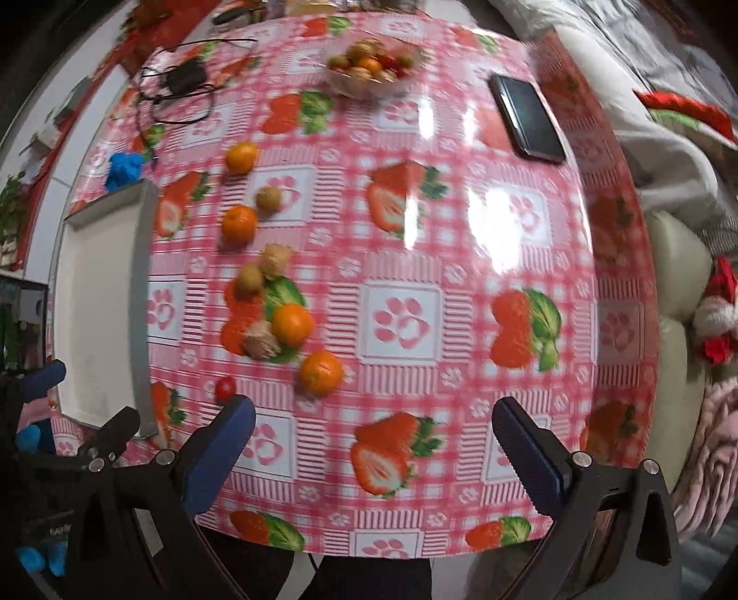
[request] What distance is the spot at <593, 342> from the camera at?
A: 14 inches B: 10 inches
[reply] B
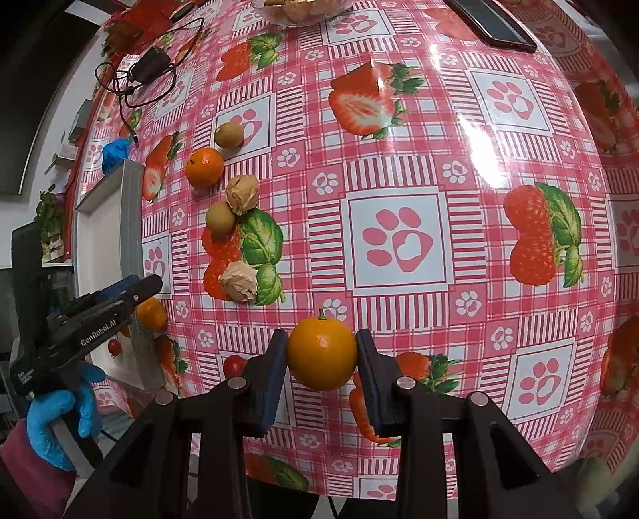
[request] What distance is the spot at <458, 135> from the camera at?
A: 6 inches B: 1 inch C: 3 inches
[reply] A
